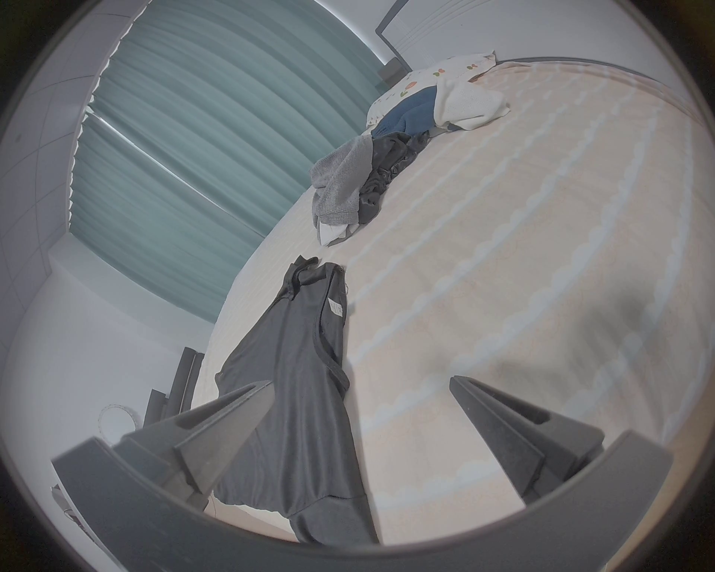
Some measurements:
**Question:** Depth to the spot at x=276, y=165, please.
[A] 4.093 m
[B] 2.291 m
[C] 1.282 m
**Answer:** [C]

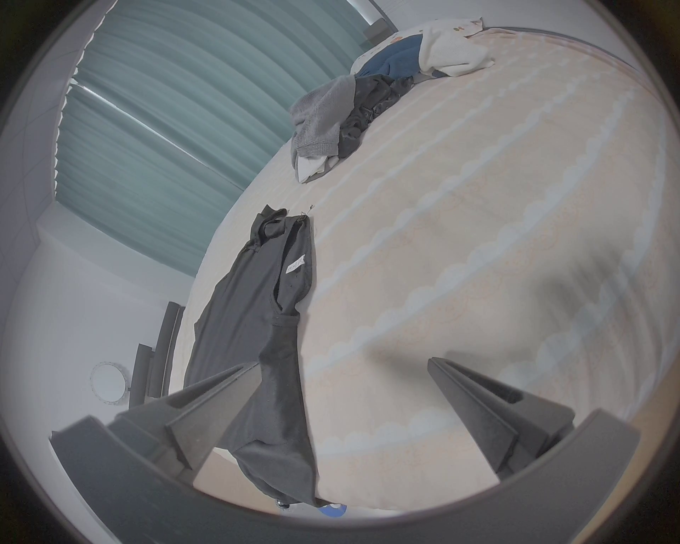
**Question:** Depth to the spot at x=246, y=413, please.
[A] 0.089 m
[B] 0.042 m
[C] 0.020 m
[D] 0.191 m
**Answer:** [D]

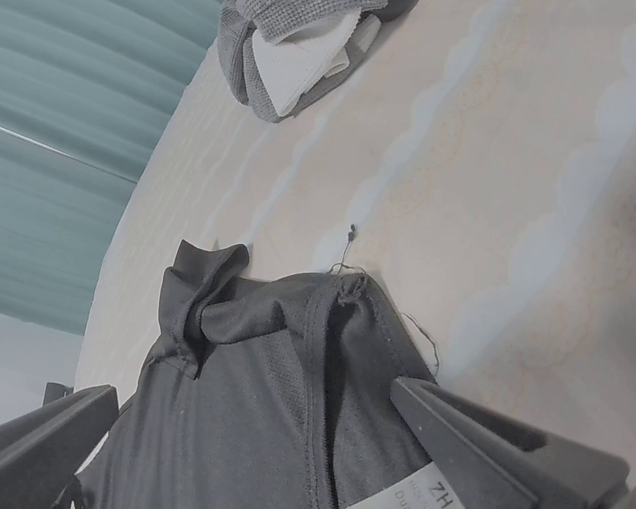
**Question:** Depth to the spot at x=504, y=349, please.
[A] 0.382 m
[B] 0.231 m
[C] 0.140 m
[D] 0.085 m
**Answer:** [D]

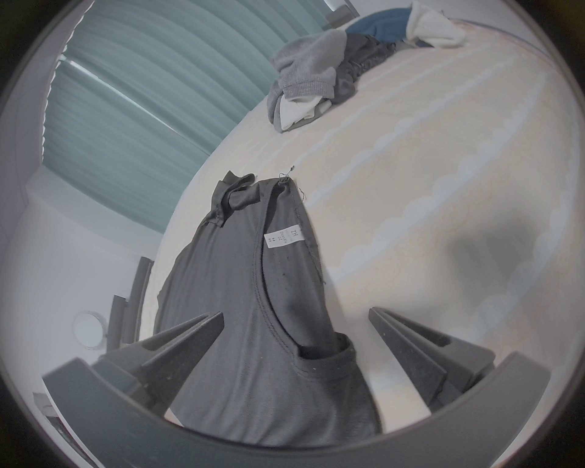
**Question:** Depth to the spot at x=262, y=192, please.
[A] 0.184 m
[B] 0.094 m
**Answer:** [A]

